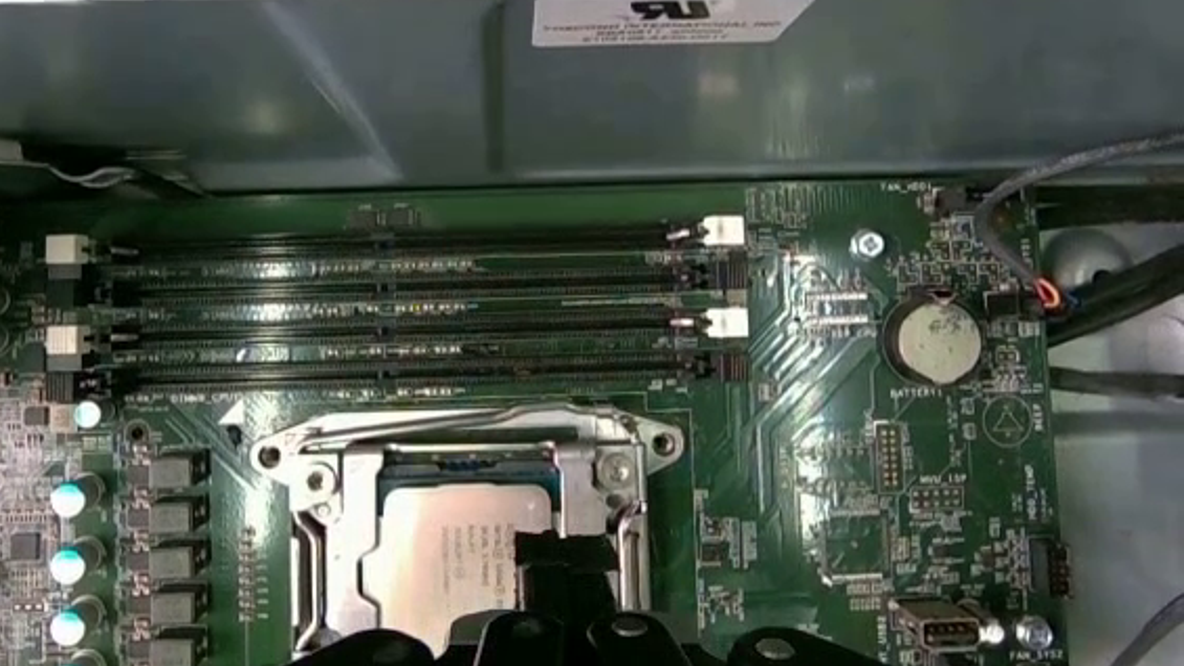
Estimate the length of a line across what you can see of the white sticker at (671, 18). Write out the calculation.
Real size ≈ 3.0 cm
Opposite edges: (534, 22), (798, 16)
Apparent size = sqrt((798 - 534)^2 + (22 - 16)^2) = 264 px
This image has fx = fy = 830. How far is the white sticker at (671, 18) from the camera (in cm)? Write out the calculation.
Distance = focal length * real size / apparent size = 830 * 3.0 / 264 = 9.4 cm
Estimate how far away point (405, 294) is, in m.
0.199
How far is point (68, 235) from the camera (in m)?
0.182
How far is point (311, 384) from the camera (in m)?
0.198
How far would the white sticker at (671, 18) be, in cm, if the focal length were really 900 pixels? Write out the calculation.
Distance = focal length * real size / apparent size = 900 * 3.0 / 264 = 10.2 cm
